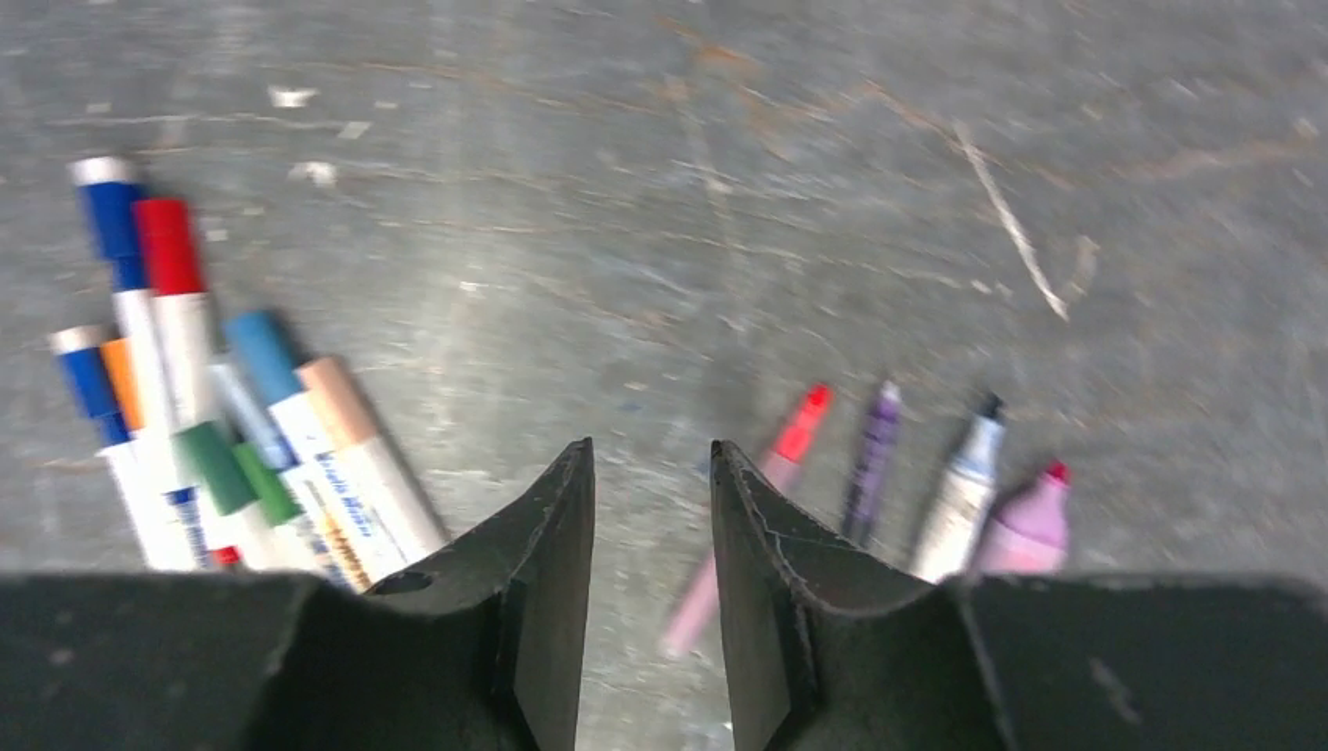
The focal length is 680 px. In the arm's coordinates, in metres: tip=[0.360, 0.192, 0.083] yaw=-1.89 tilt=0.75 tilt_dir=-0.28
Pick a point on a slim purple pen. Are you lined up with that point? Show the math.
Slim purple pen: pixel (882, 418)
Going straight down, the gripper lands at: (663, 397)
Offset right in the image ≈ 0.071 m
Offset up in the image ≈ -0.006 m
Image right, in the arm's axes = (cos(yaw), sin(yaw)) = (cos(-1.89), sin(-1.89)) = (-0.314, -0.949)
Image up, in the arm's axes = (-sin(yaw), cos(yaw)) = (0.949, -0.314)
Move = offset right × image right + offset up × image up = 0.071 × (-0.314, -0.949) + (-0.006) × (0.949, -0.314) = (-0.028, -0.065) m
Target = tip + move = (0.360, 0.192) + (-0.028, -0.065) = (0.332, 0.127) m
Length of the move = √((-0.028)² + (-0.065)²) = 0.071 m
Lined up (within 0.02 m)? 0.071 ≥ 0.02, so no
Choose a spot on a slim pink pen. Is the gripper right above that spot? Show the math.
Slim pink pen: pixel (782, 465)
Going straight down, the gripper lands at: (663, 397)
Offset right in the image ≈ 0.039 m
Offset up in the image ≈ -0.021 m
Image right, in the arm's axes = (cos(yaw), sin(yaw)) = (cos(-1.89), sin(-1.89)) = (-0.314, -0.949)
Image up, in the arm's axes = (-sin(yaw), cos(yaw)) = (0.949, -0.314)
Move = offset right × image right + offset up × image up = 0.039 × (-0.314, -0.949) + (-0.021) × (0.949, -0.314) = (-0.032, -0.030) m
Target = tip + move = (0.360, 0.192) + (-0.032, -0.030) = (0.328, 0.162) m
Length of the move = √((-0.032)² + (-0.030)²) = 0.044 m
Lined up (within 0.02 m)? 0.044 ≥ 0.02, so no
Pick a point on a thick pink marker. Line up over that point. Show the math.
Thick pink marker: pixel (1026, 543)
Going straight down, the gripper lands at: (663, 397)
Offset right in the image ≈ 0.115 m
Offset up in the image ≈ -0.043 m
Image right, in the arm's axes = (cos(yaw), sin(yaw)) = (cos(-1.89), sin(-1.89)) = (-0.314, -0.949)
Image up, in the arm's axes = (-sin(yaw), cos(yaw)) = (0.949, -0.314)
Move = offset right × image right + offset up × image up = 0.115 × (-0.314, -0.949) + (-0.043) × (0.949, -0.314) = (-0.077, -0.096) m
Target = tip + move = (0.360, 0.192) + (-0.077, -0.096) = (0.283, 0.096) m
Length of the move = √((-0.077)² + (-0.096)²) = 0.123 m
Already lined up (within 0.02 m)? 0.123 ≥ 0.02, so no
